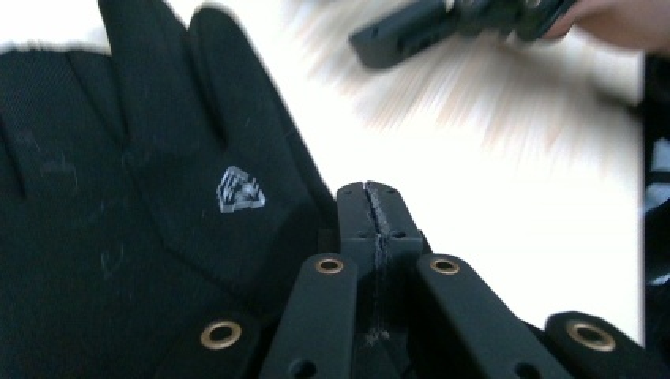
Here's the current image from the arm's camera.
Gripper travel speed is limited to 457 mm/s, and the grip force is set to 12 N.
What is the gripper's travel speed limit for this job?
The travel speed limit is 457 mm/s.
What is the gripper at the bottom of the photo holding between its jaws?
Nothing that can be seen
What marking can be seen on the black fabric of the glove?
It has a small pale grey, roughly diamond-shaped logo.
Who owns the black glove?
The photo can't show who owns the glove.
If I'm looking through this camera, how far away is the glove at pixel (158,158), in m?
0.111 m
